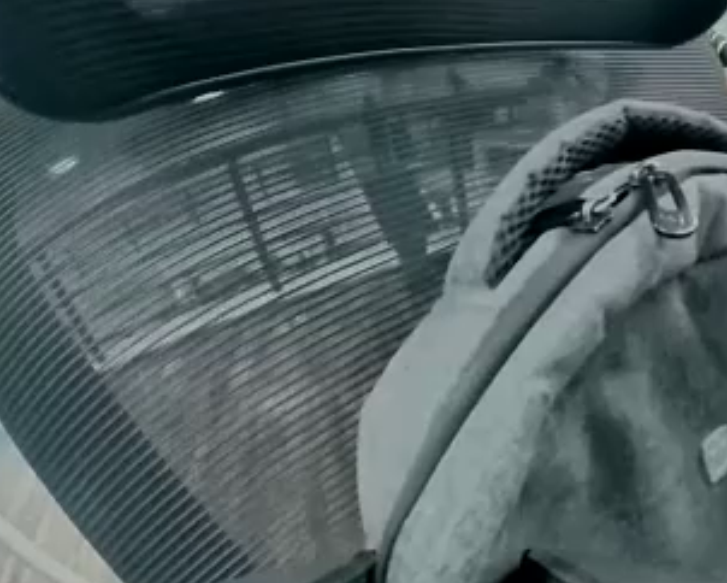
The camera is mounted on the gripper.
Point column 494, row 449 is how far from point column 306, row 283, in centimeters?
Approximately 10.1 centimeters

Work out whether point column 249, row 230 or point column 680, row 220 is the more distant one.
Point column 249, row 230

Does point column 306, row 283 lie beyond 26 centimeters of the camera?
No

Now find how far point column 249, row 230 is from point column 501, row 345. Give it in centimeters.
Approximately 11.1 centimeters

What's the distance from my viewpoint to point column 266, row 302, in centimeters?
Approximately 15.0 centimeters

